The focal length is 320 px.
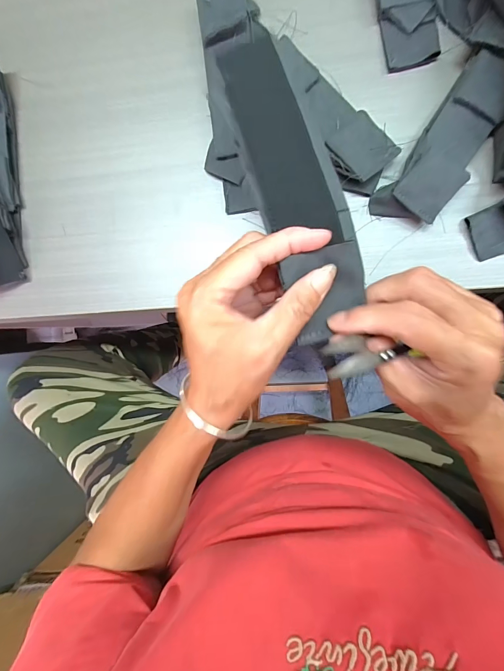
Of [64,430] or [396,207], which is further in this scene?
[64,430]

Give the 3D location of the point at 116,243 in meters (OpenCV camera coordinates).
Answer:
(-0.147, -0.100, 0.350)

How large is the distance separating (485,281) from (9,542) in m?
1.007

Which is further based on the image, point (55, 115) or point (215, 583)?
point (55, 115)

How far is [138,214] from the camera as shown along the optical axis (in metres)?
0.343

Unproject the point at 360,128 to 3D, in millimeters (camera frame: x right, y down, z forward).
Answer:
(97, -185, 288)

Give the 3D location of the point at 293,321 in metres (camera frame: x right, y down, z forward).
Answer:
(0.023, -0.007, 0.174)

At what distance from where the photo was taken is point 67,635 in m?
0.189

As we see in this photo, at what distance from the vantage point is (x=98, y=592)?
217mm

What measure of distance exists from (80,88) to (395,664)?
0.536 meters

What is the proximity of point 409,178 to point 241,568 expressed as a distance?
32.0cm

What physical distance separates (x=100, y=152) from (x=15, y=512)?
0.819 m

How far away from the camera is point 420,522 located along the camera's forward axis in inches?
9.62

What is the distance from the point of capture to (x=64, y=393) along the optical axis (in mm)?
440

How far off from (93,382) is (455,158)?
1.611ft

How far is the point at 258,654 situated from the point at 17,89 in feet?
1.698

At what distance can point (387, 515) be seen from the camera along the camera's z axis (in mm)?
244

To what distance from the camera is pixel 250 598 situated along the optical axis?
18.1cm

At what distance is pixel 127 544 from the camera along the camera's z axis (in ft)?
0.790

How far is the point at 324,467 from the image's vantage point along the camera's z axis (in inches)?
12.34

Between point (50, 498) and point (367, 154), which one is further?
point (50, 498)

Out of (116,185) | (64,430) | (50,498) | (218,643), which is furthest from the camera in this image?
(50,498)

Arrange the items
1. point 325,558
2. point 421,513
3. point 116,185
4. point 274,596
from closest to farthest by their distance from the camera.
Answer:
point 274,596 < point 325,558 < point 421,513 < point 116,185
